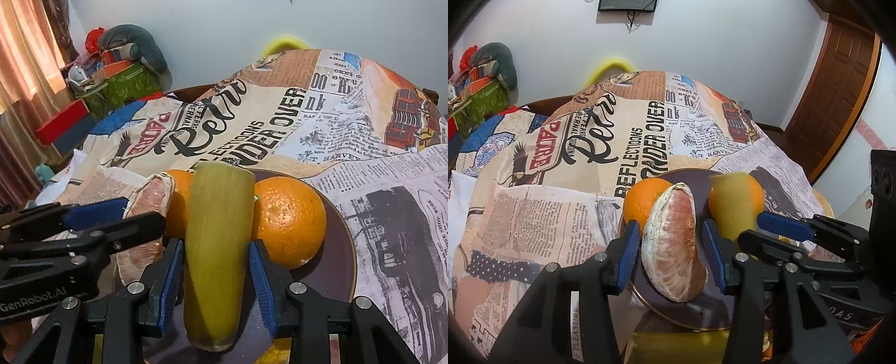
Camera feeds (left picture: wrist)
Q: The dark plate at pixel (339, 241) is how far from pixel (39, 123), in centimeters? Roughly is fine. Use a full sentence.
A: The distance from pixel (39, 123) to the dark plate at pixel (339, 241) is 192cm.
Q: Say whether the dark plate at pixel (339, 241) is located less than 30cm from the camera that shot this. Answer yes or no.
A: yes
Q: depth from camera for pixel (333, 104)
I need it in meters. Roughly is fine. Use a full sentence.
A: Along the camera's viewing axis, pixel (333, 104) is 0.36m out.
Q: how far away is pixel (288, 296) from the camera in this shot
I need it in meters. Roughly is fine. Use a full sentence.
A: Pixel (288, 296) appears at a camera distance of 0.07m.
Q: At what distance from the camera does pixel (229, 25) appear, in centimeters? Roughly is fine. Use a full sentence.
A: From the viewpoint of this photo, pixel (229, 25) is 115cm away.
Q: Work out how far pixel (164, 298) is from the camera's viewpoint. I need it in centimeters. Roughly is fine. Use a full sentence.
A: The estimated depth of pixel (164, 298) from the camera is 7cm.
